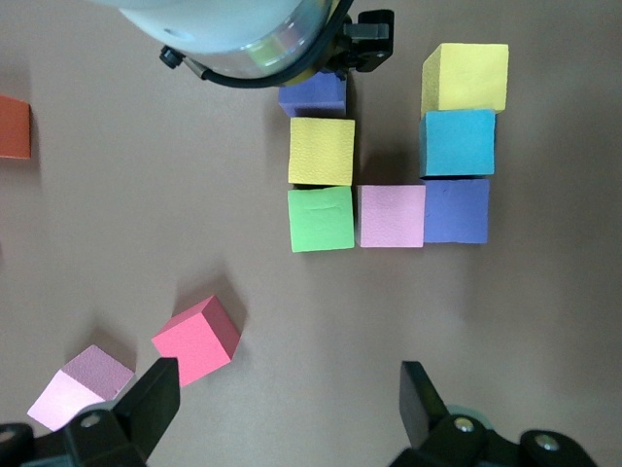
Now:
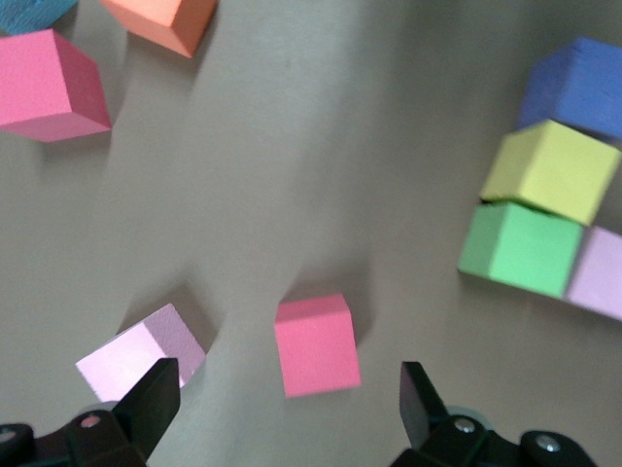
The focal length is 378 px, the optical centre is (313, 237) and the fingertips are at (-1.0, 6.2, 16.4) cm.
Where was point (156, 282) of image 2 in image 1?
[77, 332]
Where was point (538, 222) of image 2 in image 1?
[314, 197]
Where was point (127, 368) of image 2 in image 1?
[64, 404]
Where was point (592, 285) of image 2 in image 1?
[370, 230]
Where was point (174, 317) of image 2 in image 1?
[97, 354]
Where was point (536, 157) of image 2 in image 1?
[290, 149]
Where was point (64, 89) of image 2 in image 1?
out of view
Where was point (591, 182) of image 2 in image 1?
[338, 154]
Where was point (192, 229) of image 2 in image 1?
[87, 285]
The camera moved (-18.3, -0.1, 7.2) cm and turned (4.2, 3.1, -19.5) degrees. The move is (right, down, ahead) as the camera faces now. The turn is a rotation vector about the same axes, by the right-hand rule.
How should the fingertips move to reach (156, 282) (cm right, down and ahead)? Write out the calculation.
Same point in image 1: (77, 332)
Lens distortion: small
Corrected for the turn = (77, 332) rotated by (-4.2, -3.1, 19.5) degrees = (20, 273)
Parallax in x = 20 - 156 = -136 px
Pixels from centre = 20 - 313 = -293 px
Depth = (focal length * move right - pixels from centre * move ahead) / parallax = (378 * (-18.3) - (-293) * 7.2) / (-136) = (-6917.4 - (-2109.6)) / (-136) = -4807.8 / (-136) = 35.4 cm
Right of the camera = (x - centre x) * depth / focal length = (156 - 313) * 35.4 / 378 = -14.7 cm
Down from the camera = (y - centre y) * depth / focal length = (282 - 237) * 35.4 / 378 = 4.2 cm
From the fingertips = (right, down, depth) - fingertips = (-14.7, 4.2, 35.4) - (-1.0, 6.2, 16.4) = (-13.7, -2.0, 19.0) cm
Would closing now pinch that exact spot? no
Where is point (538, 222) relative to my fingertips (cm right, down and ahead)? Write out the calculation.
Same point in image 1: (314, 197)
Lens distortion: small
Corrected for the turn = (314, 197) rotated by (-4.2, -3.1, 19.5) degrees = (303, 223)
Parallax in x = 303 - 538 = -235 px
Pixels from centre = 303 - 313 = -10 px
Depth = (focal length * move right - pixels from centre * move ahead) / parallax = (378 * (-18.3) - (-10) * 7.2) / (-235) = (-6917.4 - (-72)) / (-235) = -6845.4 / (-235) = 29.1 cm
Right of the camera ≈ 17.5 cm
Down from the camera ≈ -1.2 cm
From the fingertips = (right, down, depth) - fingertips = (17.5, -1.2, 29.1) - (-1.0, 6.2, 16.4) = (18.5, -7.4, 12.7) cm
Would closing now pinch that exact spot? no
